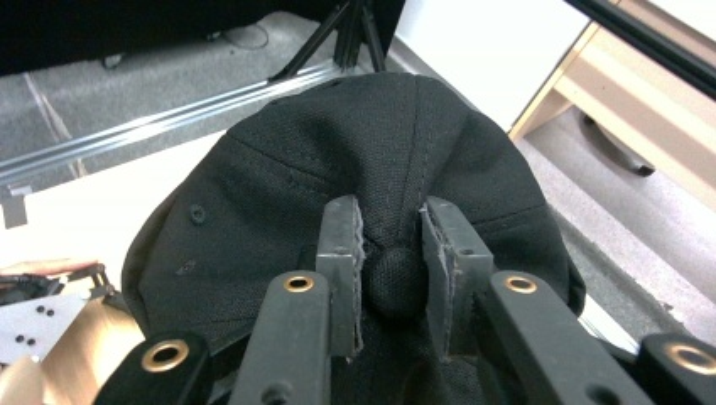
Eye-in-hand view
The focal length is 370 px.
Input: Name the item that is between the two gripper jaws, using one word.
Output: Cap
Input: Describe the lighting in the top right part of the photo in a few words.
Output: Bright, with washed-out whites
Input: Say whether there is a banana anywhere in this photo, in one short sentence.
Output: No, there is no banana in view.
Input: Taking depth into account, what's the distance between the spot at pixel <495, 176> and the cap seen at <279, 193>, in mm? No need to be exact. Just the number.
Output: 80
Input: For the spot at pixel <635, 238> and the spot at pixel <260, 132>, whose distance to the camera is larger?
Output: spot at pixel <635, 238>
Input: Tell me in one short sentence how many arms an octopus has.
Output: An octopus has eight arms.
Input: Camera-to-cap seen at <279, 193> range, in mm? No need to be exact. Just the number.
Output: 129
